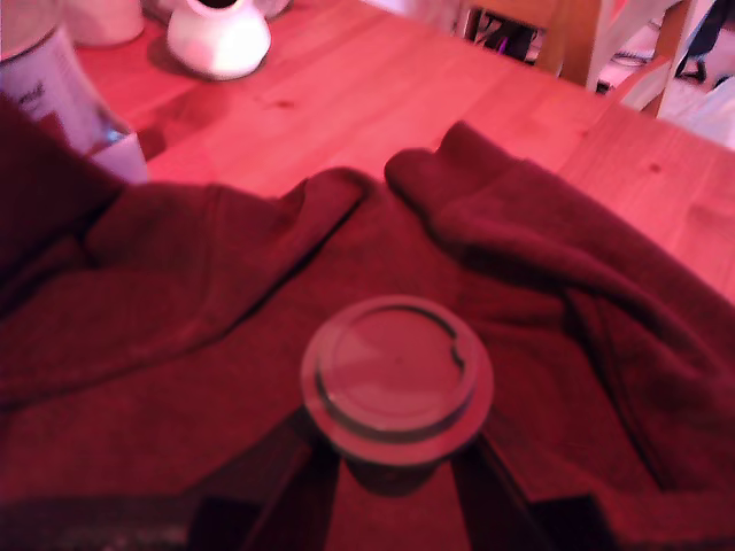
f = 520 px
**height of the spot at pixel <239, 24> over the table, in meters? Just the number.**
0.039

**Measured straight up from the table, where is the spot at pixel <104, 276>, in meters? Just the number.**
0.018

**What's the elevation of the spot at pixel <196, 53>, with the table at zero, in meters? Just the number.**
0.020

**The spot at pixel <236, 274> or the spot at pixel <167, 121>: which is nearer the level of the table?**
spot at pixel <167, 121>

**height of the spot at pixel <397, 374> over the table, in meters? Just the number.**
0.164

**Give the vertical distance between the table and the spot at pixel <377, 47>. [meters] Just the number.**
0.000

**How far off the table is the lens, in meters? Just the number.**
0.247

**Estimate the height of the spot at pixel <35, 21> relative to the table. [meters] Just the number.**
0.118

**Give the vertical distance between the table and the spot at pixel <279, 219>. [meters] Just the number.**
0.031

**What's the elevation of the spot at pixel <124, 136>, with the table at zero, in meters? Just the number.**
0.053

